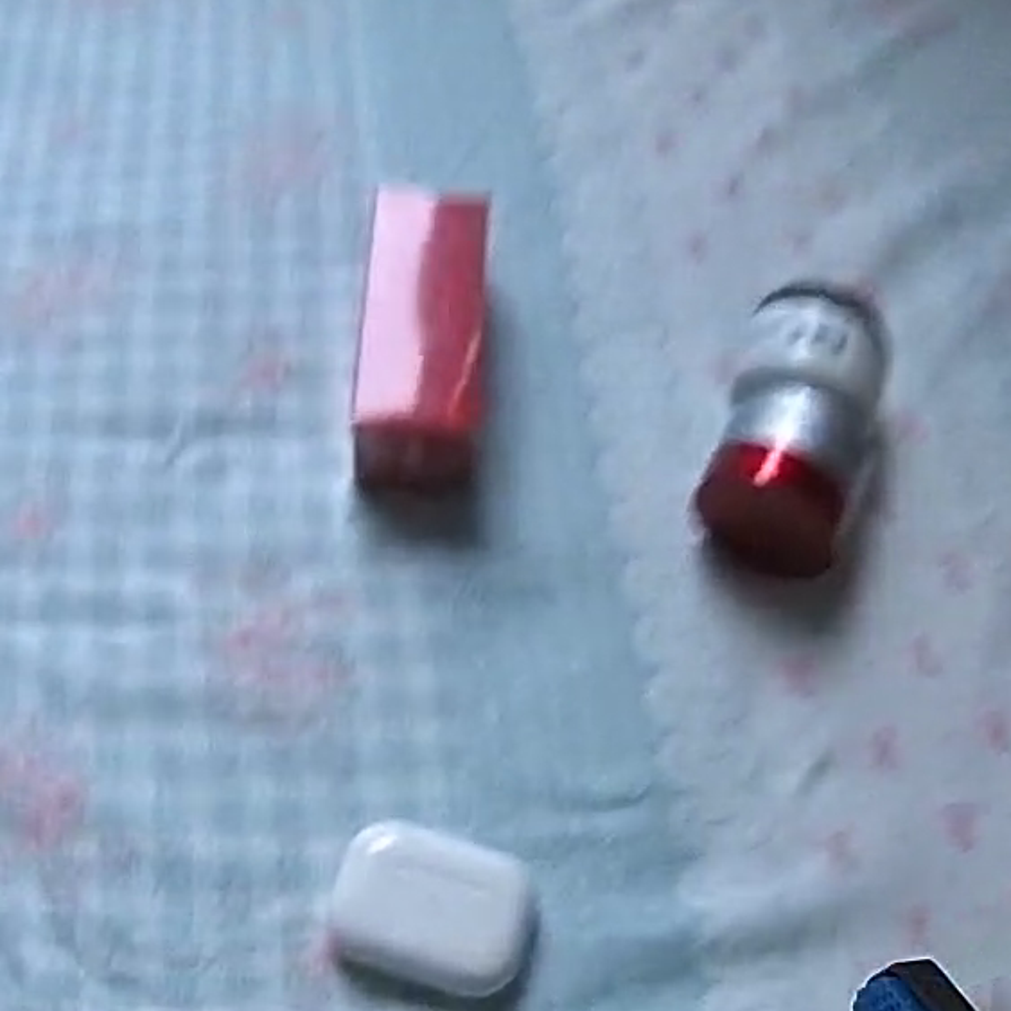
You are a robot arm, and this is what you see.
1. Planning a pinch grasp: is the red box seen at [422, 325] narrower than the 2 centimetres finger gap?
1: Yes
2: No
2
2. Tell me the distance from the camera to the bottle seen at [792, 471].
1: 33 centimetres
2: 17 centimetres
1
